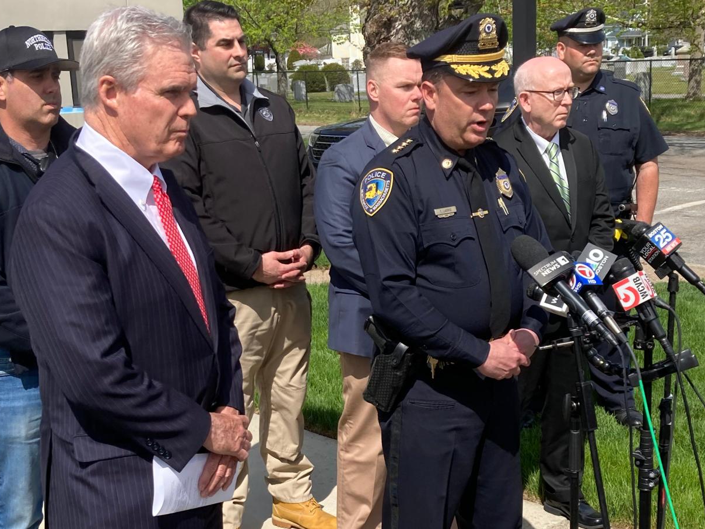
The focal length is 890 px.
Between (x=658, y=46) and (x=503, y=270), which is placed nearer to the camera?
(x=503, y=270)

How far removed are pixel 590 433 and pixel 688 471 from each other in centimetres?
226

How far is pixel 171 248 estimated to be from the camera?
98.4 inches

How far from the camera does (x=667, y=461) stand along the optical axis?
2.90 metres

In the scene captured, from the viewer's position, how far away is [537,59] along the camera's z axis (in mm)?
4597

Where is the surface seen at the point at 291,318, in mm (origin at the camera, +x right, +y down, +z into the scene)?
(-306, 268, 4426)

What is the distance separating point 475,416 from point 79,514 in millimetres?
1354

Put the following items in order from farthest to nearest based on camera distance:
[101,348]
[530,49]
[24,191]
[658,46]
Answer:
[658,46]
[530,49]
[24,191]
[101,348]

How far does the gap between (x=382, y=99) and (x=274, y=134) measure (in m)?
0.58

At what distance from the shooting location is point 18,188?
3.26 m

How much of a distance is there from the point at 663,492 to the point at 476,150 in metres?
1.34

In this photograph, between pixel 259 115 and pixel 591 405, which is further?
pixel 259 115

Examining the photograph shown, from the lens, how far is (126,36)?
2329 millimetres

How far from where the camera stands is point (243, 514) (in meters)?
4.62

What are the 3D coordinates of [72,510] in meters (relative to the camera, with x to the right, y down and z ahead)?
(-0.77, 0.67, 2.42)

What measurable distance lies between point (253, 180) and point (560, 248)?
1.60 meters

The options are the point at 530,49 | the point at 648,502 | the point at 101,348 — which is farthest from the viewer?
the point at 530,49

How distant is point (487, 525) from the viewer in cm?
317

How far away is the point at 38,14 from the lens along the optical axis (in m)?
17.2

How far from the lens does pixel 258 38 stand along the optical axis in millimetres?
42879

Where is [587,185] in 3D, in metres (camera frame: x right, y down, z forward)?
(1.22, -0.41, 4.60)

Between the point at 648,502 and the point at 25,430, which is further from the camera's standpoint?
the point at 25,430

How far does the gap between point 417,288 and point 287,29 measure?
40.8 metres
